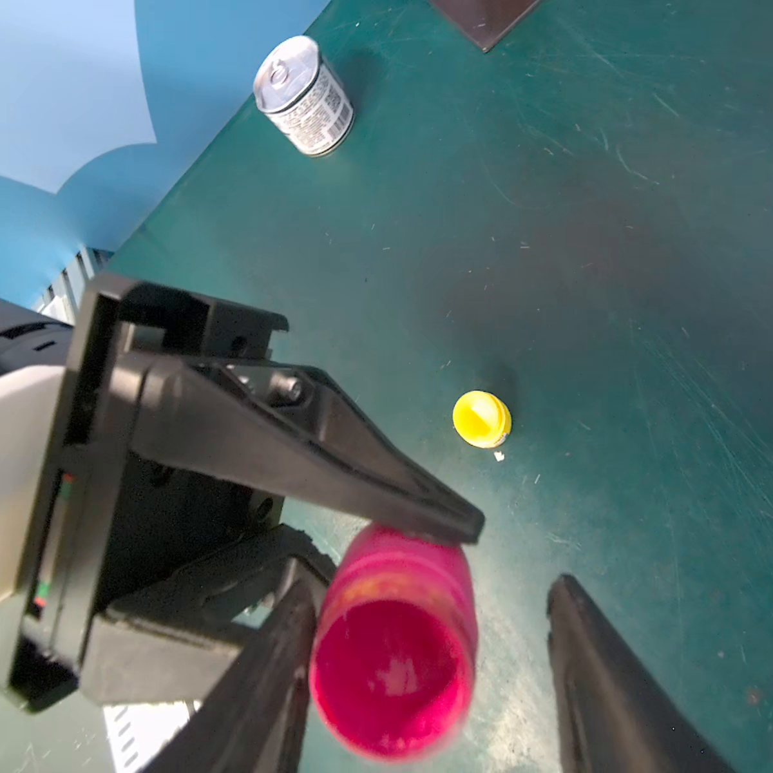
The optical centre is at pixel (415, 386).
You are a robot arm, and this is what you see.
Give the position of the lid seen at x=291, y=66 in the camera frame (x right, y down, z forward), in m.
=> [-0.125, -0.260, 0.409]
